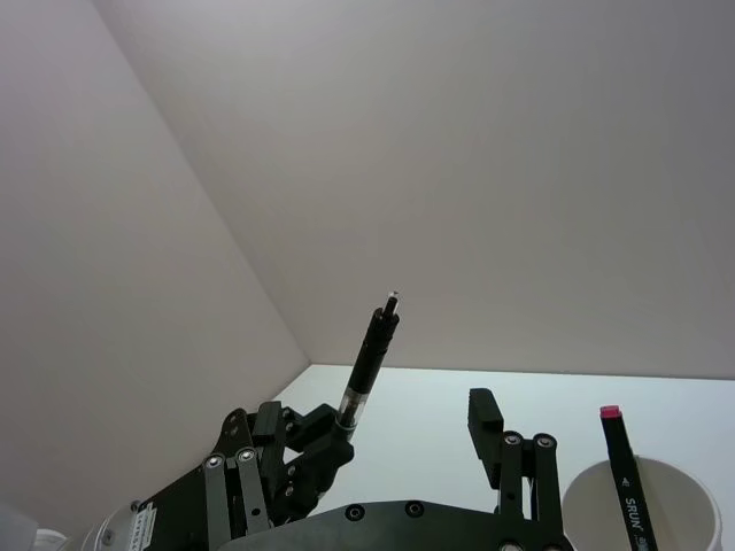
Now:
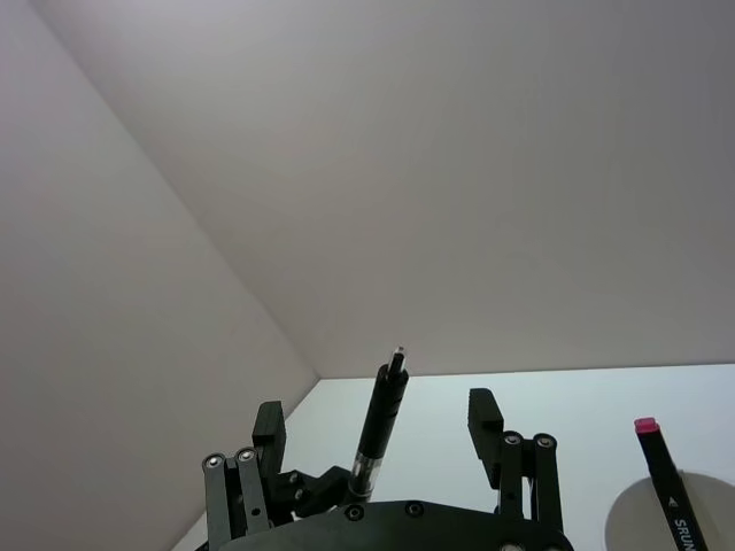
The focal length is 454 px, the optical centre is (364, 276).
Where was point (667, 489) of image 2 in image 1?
[622, 470]
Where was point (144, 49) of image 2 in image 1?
[175, 21]
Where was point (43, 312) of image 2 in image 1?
[49, 264]
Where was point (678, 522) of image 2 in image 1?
[628, 501]
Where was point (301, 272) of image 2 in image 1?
[303, 254]
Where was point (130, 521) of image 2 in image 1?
[112, 476]
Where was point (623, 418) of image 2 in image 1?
[594, 418]
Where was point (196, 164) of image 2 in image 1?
[213, 139]
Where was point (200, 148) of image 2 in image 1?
[218, 123]
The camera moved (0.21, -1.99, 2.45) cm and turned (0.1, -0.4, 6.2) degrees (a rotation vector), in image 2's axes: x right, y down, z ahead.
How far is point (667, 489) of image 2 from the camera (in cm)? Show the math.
In image 1: (622, 470)
Lens distortion: small
Corrected for the turn = (622, 470) rotated by (-0.1, 0.4, -6.2) degrees = (646, 442)
Disparity in y = 442 - 489 = -47 px
Pixels from centre = 442 - 276 = 166 px
Depth = (focal length * move down - pixels from centre * move ahead) / disparity = (454 * (-1.99) - 166 * 2.45) / (-47) = (-903.46 - 406.7) / (-47) = -1310.16 / (-47) = 27.9 cm
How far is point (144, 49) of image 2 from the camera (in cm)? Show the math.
In image 1: (175, 21)
Lens distortion: small
Corrected for the turn = (175, 21) rotated by (-0.1, 0.4, -6.2) degrees = (153, 44)
Disparity in x = 153 - 144 = 9 px, too small to triangulate
Estimated depth: about 68.1 cm
